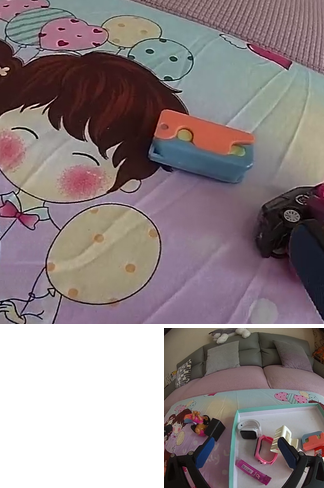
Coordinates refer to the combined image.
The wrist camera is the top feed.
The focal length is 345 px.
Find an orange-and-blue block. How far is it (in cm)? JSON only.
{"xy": [203, 146], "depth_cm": 22.0}
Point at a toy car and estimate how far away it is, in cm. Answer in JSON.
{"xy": [284, 223], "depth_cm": 17.7}
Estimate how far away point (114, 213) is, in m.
0.201
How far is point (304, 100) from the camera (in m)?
0.290
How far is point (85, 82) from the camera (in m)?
0.266
